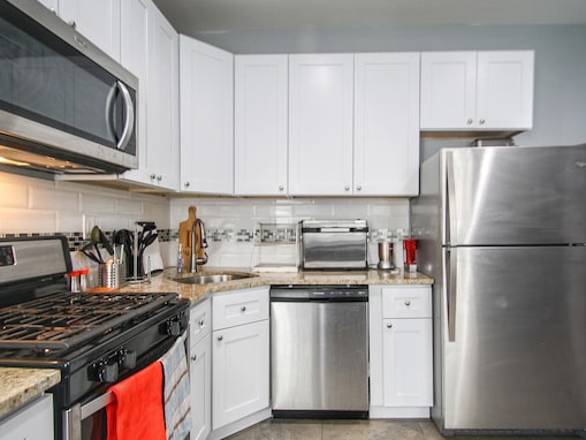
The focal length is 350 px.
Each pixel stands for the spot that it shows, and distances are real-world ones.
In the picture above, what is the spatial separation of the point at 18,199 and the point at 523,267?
2533 mm

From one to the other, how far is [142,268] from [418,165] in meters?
1.95

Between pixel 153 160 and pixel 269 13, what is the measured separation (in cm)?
153

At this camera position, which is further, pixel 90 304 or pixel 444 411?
pixel 444 411

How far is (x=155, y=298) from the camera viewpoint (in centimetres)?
141

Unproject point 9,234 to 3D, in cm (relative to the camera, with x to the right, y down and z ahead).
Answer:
(-109, 6, 134)

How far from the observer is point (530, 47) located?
289 centimetres

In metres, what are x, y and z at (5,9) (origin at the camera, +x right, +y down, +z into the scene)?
(-0.73, -0.54, 0.90)

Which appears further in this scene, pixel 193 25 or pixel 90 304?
pixel 193 25

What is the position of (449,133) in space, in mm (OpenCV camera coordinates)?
(1182, -656, 2712)

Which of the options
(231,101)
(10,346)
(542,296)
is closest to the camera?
(10,346)

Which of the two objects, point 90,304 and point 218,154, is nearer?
point 90,304

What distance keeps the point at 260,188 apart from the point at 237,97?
2.19 feet

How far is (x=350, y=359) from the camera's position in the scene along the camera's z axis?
219 cm

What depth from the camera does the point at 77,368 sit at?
83 centimetres

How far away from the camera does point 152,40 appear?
75.8 inches

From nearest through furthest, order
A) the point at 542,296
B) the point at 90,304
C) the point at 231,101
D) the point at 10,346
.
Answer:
the point at 10,346
the point at 90,304
the point at 542,296
the point at 231,101

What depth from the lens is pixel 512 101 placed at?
251cm

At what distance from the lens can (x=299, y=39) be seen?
114 inches

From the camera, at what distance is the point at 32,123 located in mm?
970

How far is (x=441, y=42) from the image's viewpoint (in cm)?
288

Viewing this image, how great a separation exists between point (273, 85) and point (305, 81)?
23 centimetres

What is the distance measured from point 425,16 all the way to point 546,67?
3.60 ft
